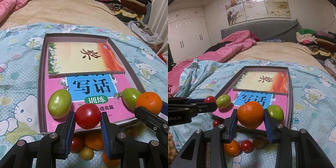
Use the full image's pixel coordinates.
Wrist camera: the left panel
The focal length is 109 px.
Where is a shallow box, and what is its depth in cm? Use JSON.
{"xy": [41, 89], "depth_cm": 20.1}
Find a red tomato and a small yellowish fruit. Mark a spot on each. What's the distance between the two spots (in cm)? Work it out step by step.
Red tomato: at (88, 116), depth ≈ 10.6 cm
Small yellowish fruit: at (86, 153), depth ≈ 15.4 cm
Difference in the image plane ≈ 7.9 cm
Depth difference = 15.4 − 10.6 = 4.8 cm
Distance = √(difference in the image plane² + depth difference²) = √(7.9² + 4.8²) = 9.2 cm
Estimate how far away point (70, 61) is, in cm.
26.8
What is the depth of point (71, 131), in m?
0.092
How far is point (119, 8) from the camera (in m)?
1.214
